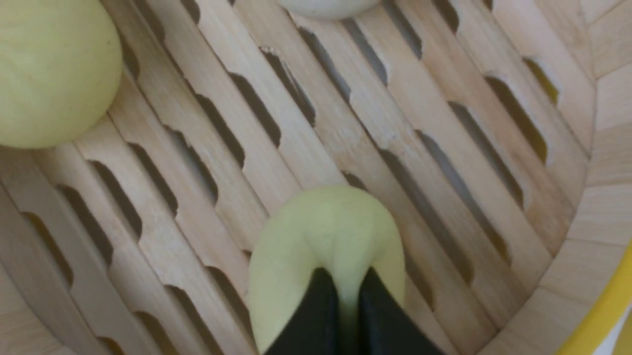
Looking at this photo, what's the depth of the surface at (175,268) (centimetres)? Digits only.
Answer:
16
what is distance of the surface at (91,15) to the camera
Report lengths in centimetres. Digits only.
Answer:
14
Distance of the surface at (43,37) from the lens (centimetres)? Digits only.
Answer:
13
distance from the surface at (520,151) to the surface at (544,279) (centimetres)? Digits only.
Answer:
4
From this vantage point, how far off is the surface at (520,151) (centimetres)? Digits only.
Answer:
16
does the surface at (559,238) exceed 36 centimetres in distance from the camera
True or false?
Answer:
False
